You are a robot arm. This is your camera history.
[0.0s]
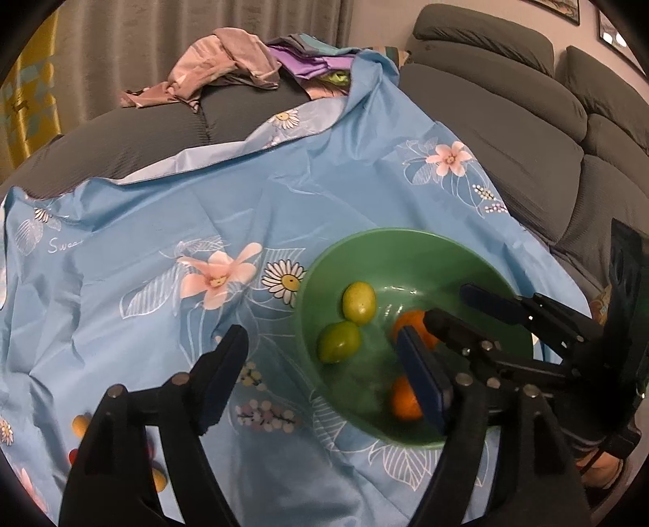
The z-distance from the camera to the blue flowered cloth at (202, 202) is 14.7 inches.
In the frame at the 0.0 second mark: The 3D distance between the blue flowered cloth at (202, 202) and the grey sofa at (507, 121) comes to 31.6 inches.
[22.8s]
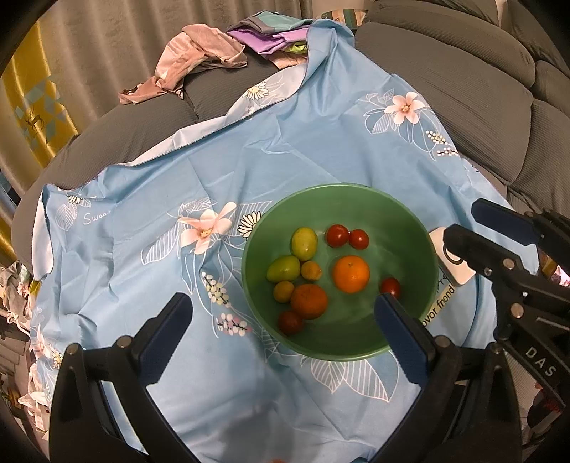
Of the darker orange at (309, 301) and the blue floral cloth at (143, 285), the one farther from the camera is the blue floral cloth.
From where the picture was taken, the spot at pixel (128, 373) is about 1.8 inches away.
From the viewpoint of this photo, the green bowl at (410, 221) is 8.9 inches away.
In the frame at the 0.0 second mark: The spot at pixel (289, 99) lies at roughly 20.0 inches from the camera.
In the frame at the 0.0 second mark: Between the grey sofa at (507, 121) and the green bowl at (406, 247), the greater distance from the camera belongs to the grey sofa.
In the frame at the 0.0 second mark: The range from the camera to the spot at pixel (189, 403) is 2.5 inches.
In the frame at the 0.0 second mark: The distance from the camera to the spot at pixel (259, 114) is 18.5 inches.
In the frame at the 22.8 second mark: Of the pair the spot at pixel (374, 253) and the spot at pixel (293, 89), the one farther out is the spot at pixel (293, 89).
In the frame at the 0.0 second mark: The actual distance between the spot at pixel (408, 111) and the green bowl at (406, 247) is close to 20.1 inches.
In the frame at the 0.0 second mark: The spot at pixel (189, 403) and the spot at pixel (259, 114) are 22.4 inches apart.
